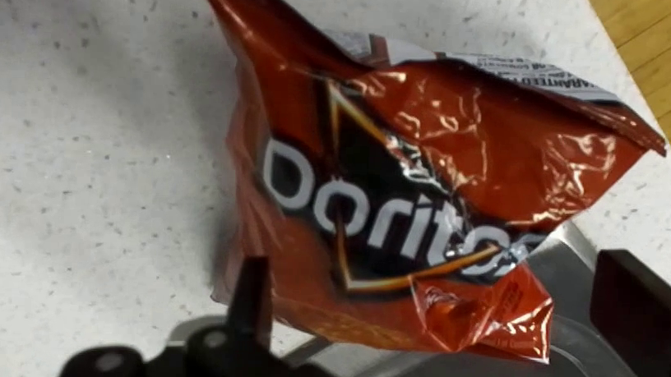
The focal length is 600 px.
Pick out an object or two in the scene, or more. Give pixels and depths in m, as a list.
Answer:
- table [34,167]: 0.237 m

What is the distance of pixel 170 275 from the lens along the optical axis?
10.44 inches

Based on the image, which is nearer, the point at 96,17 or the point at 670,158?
the point at 96,17

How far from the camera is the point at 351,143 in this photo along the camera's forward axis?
0.173 m

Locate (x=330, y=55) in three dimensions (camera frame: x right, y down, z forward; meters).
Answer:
(-0.001, -0.036, 0.167)

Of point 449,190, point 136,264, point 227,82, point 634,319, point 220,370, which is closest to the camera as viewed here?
point 220,370

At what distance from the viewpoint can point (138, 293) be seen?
271mm

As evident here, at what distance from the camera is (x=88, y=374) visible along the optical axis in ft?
0.335

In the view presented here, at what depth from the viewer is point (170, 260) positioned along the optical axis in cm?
26.1

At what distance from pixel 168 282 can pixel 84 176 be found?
6.0cm

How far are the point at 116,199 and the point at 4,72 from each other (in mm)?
62

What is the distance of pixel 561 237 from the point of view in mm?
276

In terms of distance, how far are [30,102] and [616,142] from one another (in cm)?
20.2

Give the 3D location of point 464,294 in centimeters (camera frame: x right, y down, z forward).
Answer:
(4.4, 3.6, 20.6)

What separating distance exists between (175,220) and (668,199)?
0.692 feet

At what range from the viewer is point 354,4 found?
0.687ft

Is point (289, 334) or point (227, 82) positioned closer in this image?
point (227, 82)

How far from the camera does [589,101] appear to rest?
0.182m
